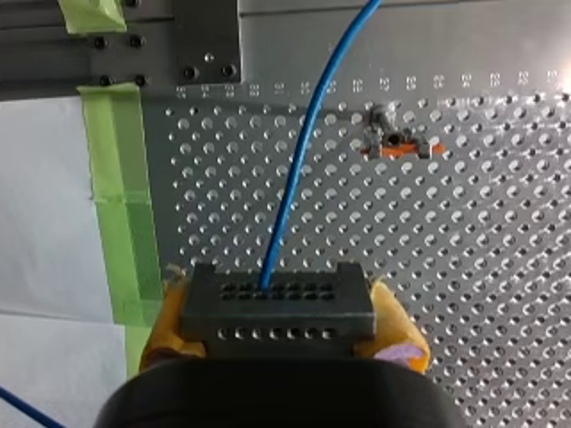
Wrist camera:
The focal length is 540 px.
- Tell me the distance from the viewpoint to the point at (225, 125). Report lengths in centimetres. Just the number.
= 44
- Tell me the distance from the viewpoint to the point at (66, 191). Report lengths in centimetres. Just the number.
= 47
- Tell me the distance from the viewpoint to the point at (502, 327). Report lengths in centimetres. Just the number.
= 46
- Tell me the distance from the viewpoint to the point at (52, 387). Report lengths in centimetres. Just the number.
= 53
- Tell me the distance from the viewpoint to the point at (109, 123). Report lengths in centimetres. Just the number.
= 45
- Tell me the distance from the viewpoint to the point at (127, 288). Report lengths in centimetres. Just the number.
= 48
